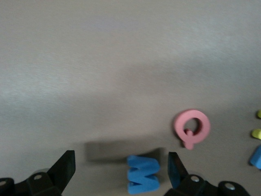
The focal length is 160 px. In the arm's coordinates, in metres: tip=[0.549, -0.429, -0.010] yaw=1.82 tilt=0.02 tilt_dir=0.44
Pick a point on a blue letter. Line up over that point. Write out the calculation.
Blue letter: pixel (142, 174)
Where the gripper would land: (121, 159)
Error right in the image ≈ 0.021 m
Error up in the image ≈ -0.011 m
Image right, in the arm's axes = (cos(yaw), sin(yaw)) = (cos(1.82), sin(1.82)) = (-0.247, 0.969)
Image up, in the arm's axes = (-sin(yaw), cos(yaw)) = (-0.969, -0.247)
Move = error right × image right + error up × image up = 0.021 × (-0.247, 0.969) + (-0.011) × (-0.969, -0.247) = (0.005, 0.023) m
Goal = tip + move = (0.549, -0.429) + (0.005, 0.023) = (0.554, -0.406) m
Length of the move = √(0.005² + 0.023²) = 0.024 m
Lined up before moving (within 0.02 m)? 0.024 ≥ 0.02, so no
